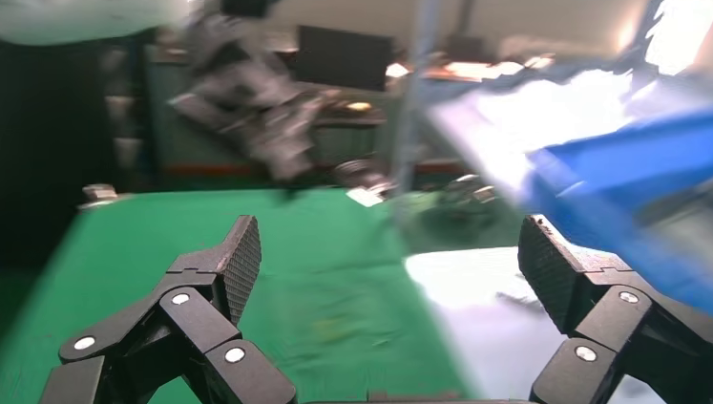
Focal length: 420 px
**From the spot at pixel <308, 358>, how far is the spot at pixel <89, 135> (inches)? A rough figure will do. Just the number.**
59

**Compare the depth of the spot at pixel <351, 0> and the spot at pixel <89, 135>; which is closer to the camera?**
spot at pixel <89, 135>

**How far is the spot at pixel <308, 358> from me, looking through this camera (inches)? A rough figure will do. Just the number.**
22

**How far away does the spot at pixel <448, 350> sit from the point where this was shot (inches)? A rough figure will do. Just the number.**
24

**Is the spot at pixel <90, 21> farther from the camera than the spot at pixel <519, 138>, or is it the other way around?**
spot at pixel <519, 138>

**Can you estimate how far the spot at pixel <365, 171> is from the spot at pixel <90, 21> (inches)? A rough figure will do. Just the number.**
56

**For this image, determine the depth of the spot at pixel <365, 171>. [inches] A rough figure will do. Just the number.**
75

